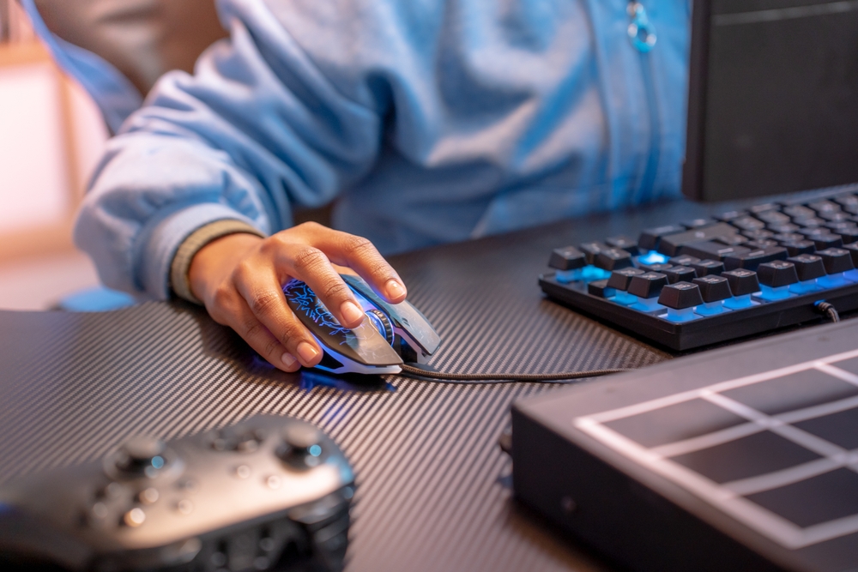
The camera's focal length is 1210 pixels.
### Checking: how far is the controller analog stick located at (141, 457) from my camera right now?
Depth: 46.7 cm.

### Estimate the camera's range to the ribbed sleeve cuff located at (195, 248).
I'd say 80.2 cm.

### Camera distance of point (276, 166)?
It's about 96.3 cm away.

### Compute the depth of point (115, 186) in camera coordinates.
Estimated at 83.8 cm.

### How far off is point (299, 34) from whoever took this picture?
Depth: 94.0 cm.

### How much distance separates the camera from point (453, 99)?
The depth is 98.3 cm.

